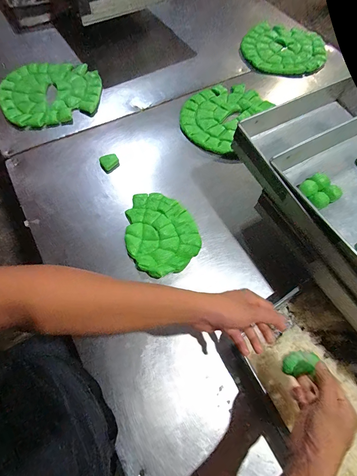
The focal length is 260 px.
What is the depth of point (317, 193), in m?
0.495
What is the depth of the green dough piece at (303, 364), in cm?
40.5
